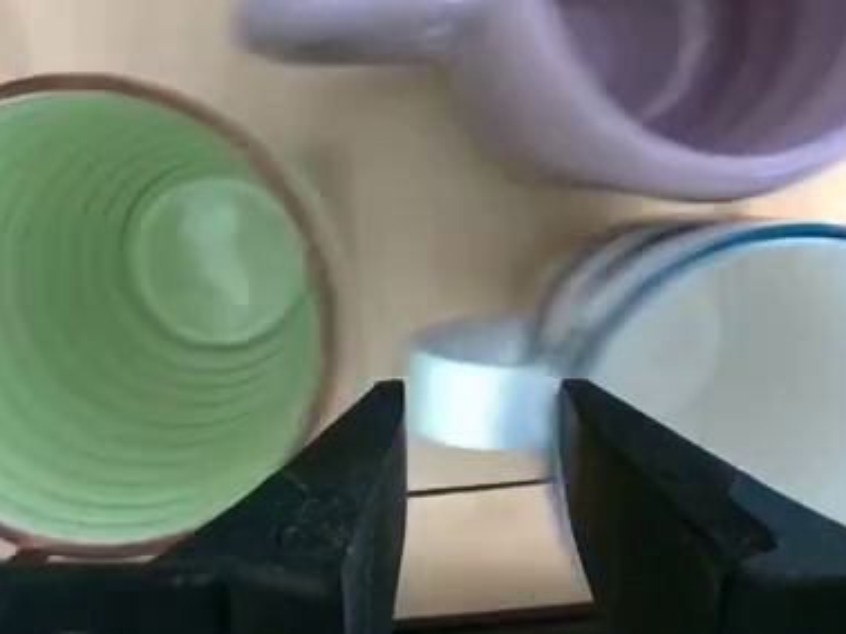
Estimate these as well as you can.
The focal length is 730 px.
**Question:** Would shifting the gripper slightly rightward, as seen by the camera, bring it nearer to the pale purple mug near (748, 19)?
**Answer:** yes

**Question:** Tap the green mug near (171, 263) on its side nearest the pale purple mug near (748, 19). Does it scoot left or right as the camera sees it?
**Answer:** left

